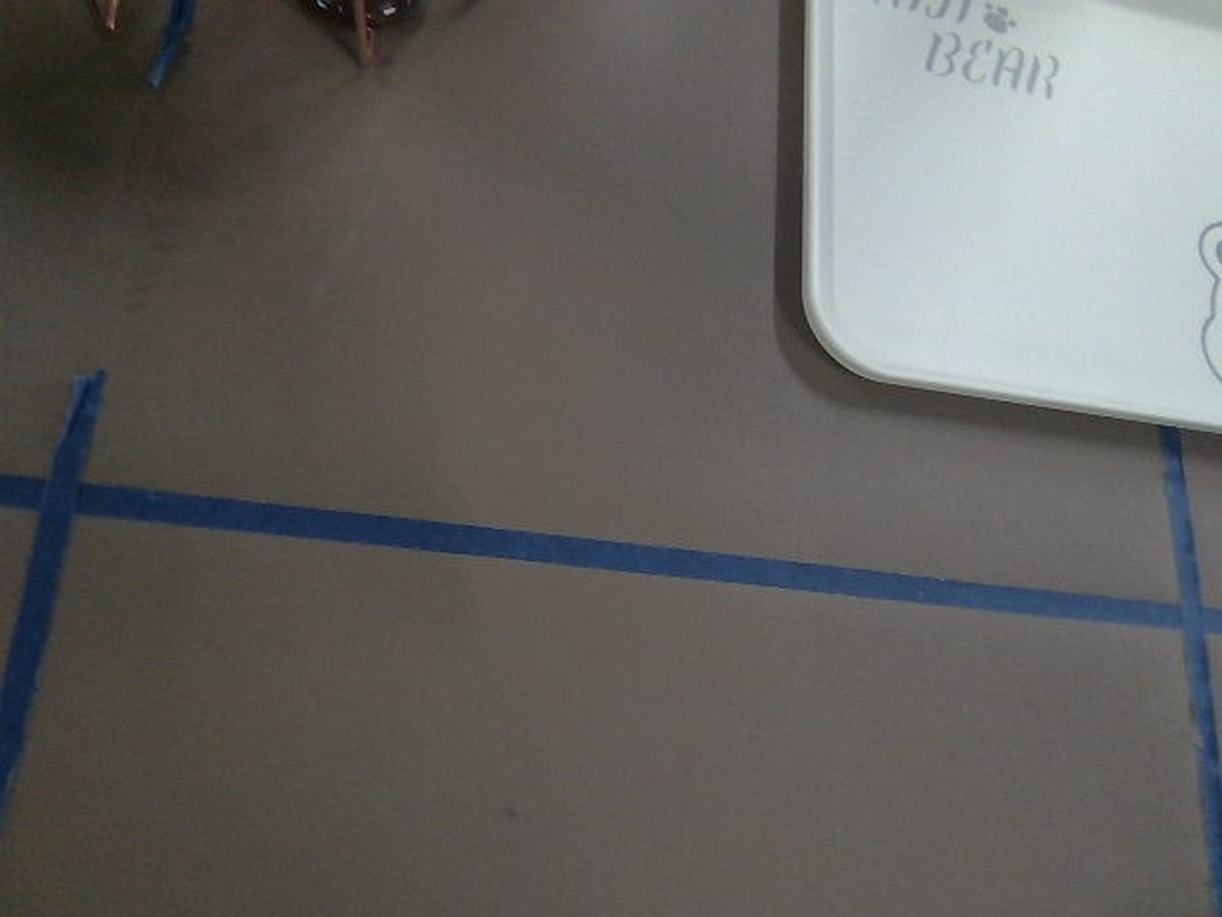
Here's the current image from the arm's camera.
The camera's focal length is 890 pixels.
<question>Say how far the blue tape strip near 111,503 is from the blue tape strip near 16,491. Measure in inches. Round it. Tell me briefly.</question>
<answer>approx 1 inch</answer>
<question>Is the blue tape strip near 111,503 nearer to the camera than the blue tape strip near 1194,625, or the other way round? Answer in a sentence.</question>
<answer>The blue tape strip near 111,503 sits closer.</answer>
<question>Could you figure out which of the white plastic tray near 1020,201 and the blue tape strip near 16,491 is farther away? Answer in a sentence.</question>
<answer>The white plastic tray is more distant.</answer>
